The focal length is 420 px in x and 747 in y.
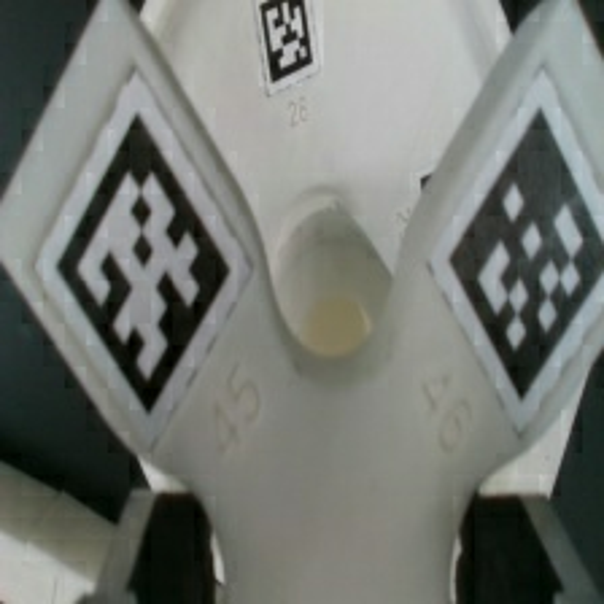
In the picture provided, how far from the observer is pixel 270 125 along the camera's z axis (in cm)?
20.1

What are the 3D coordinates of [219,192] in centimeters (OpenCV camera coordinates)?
(-1.3, -0.9, 6.5)

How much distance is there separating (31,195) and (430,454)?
66mm

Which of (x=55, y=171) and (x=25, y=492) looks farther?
(x=25, y=492)

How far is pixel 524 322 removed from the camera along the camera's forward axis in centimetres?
6.8

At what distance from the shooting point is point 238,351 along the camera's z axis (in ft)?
0.227

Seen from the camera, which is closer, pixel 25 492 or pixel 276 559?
pixel 276 559

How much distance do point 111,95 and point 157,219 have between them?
0.45 inches

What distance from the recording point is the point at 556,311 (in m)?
0.068

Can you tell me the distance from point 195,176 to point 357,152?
0.148 m

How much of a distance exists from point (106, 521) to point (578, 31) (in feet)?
0.760

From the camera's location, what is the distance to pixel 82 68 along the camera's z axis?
0.061m

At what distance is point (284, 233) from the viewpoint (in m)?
0.205

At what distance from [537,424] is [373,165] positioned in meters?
0.141

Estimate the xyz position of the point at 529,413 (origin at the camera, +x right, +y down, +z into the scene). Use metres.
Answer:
(0.037, 0.011, 0.071)

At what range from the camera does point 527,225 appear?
6.6 cm

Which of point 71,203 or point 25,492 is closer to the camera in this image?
point 71,203

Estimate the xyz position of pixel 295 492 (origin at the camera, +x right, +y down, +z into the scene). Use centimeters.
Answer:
(-0.2, 1.9, 7.4)

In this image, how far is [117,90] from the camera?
0.201ft

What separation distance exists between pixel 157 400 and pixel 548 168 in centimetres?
6.4

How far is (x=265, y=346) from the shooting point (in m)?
0.069
